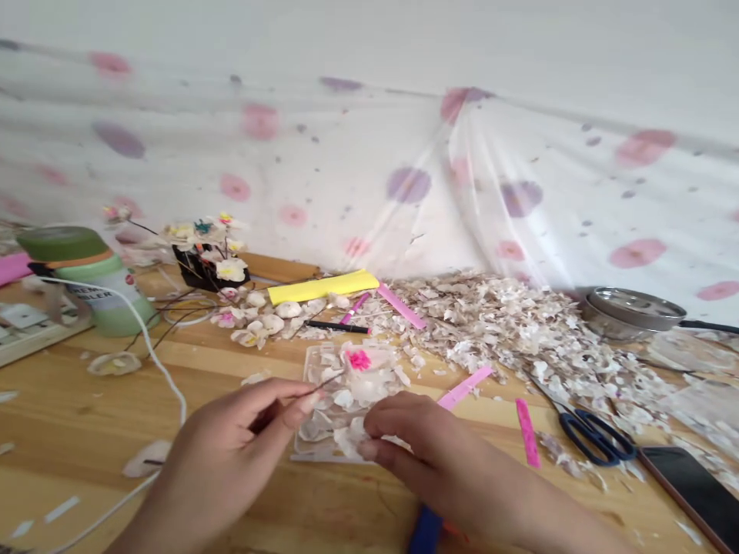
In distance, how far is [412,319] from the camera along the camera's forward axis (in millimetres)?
516

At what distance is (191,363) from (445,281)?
550 millimetres

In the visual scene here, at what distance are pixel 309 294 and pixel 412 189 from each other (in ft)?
1.233

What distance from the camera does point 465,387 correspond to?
1.283 feet

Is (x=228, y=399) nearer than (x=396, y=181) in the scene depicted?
Yes

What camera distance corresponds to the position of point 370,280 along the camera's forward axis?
0.621 m

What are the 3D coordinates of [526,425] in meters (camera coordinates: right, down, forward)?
(0.234, 0.292, 0.348)

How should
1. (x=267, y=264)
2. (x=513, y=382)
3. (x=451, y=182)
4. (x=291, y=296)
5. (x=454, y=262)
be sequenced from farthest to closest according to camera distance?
(x=267, y=264), (x=454, y=262), (x=291, y=296), (x=451, y=182), (x=513, y=382)

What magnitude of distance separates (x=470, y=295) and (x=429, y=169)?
35.4 cm

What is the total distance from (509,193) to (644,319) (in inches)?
17.62

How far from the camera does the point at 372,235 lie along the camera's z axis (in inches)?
23.27

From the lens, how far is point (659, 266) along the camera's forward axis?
52.3cm

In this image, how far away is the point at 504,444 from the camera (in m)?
0.321

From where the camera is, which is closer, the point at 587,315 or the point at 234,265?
the point at 234,265

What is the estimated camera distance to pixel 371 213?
0.550 m

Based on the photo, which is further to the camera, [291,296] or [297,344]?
[291,296]

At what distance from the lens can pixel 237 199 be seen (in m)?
0.592

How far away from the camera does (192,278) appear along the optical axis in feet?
1.847

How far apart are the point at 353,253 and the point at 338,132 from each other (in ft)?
1.080

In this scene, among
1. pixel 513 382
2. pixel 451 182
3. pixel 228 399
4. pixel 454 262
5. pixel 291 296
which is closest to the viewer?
pixel 228 399

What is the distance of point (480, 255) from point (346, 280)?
333 mm

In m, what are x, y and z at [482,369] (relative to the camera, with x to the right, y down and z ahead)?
(0.205, 0.222, 0.427)

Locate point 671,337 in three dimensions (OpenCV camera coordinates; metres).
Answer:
(0.758, 0.201, 0.577)
